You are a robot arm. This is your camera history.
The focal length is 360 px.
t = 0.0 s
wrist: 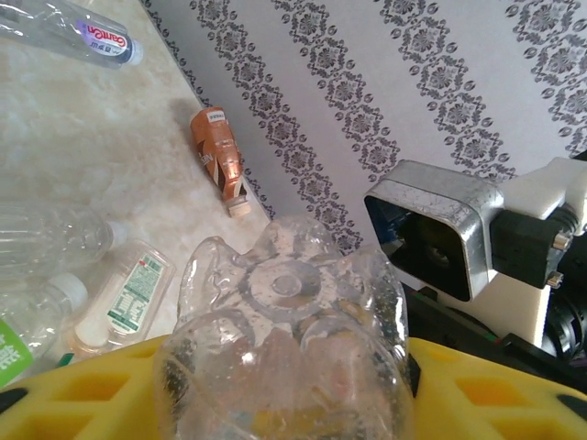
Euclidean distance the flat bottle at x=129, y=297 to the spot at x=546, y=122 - 57cm
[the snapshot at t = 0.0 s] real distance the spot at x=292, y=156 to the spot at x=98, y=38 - 35cm
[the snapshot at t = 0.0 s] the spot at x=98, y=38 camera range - 42cm
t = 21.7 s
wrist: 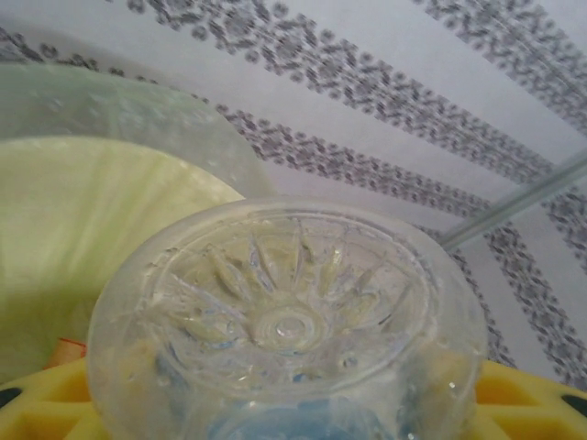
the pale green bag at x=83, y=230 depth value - 31cm
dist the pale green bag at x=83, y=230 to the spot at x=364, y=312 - 29cm
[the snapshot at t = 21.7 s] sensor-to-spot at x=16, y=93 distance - 19cm
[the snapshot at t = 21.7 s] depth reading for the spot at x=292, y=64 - 40cm
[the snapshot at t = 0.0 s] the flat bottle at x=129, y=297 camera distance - 31cm
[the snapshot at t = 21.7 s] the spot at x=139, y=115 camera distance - 25cm
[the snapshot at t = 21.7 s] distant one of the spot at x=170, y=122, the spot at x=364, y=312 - the spot at x=170, y=122
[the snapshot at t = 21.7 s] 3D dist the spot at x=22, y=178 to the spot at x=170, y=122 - 10cm
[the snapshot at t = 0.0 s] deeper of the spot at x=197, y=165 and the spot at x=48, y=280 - the spot at x=197, y=165
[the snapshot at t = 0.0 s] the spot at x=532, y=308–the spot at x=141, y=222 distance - 39cm
